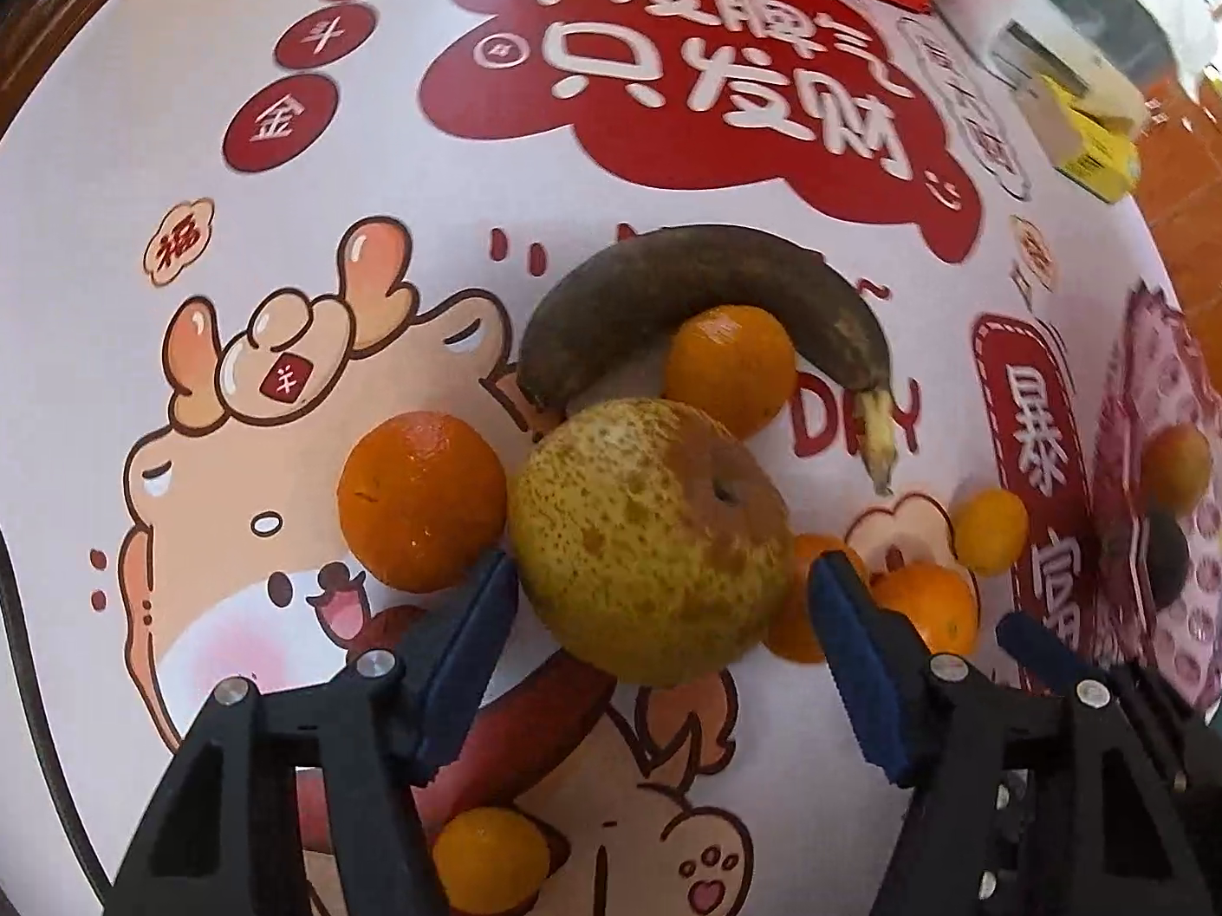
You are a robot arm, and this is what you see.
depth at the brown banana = 15 cm
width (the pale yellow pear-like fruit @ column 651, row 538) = 6 cm
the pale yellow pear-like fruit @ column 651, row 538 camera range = 10 cm
